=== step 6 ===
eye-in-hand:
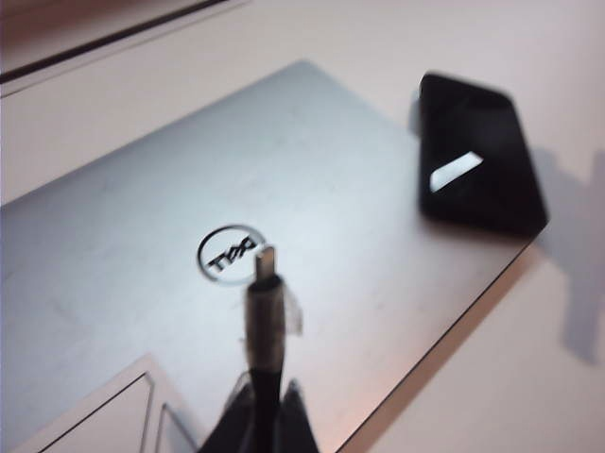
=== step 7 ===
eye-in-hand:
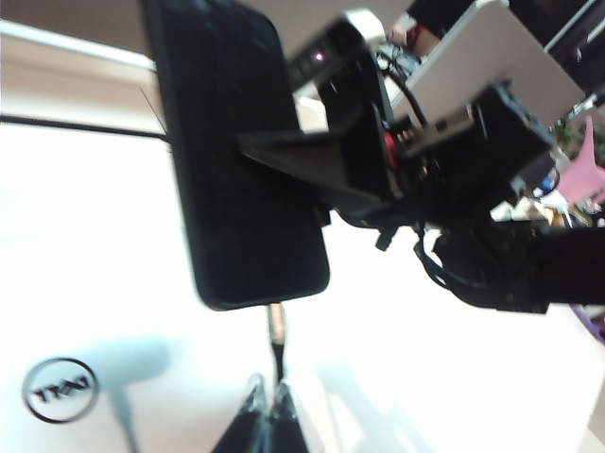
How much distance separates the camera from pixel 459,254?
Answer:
30.3 cm
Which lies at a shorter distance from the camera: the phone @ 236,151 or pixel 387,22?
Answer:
the phone @ 236,151
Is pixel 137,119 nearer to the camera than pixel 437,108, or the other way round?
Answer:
pixel 137,119
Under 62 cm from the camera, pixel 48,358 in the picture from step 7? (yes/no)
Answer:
yes
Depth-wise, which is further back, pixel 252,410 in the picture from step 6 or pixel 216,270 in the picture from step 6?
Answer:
pixel 216,270 in the picture from step 6
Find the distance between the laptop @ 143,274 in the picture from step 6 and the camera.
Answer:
23.5 cm
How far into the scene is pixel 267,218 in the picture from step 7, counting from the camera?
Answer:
21.0 cm
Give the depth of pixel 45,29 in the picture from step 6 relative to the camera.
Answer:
38.9 cm
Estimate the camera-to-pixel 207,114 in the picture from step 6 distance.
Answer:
31.2 cm
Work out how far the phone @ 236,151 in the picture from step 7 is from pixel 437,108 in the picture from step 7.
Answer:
97.0 cm
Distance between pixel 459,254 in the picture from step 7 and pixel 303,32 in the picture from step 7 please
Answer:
47.0 cm
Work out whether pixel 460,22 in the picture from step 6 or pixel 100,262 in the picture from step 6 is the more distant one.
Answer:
pixel 460,22 in the picture from step 6
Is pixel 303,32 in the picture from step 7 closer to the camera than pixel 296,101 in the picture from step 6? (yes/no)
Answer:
no
